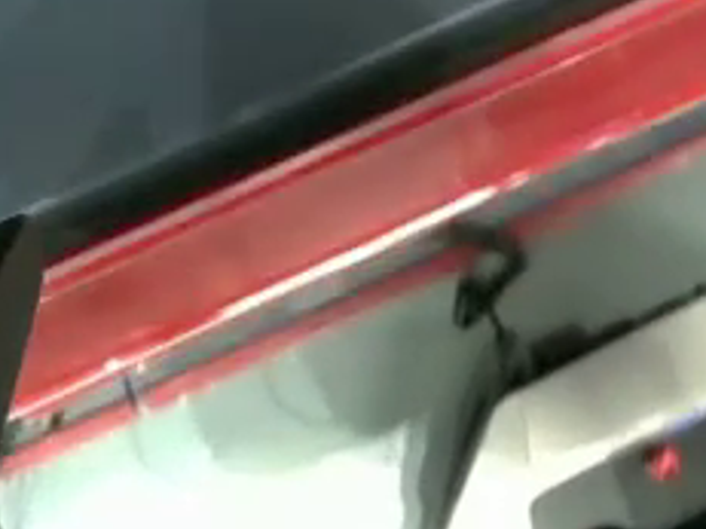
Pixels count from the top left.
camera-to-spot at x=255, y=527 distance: 42.7 inches
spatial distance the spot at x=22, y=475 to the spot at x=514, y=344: 21.3 inches
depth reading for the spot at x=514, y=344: 42.3 inches
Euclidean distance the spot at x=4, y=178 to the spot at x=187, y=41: 1.6 inches
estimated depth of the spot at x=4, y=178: 7.1 inches
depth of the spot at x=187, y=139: 7.1 inches
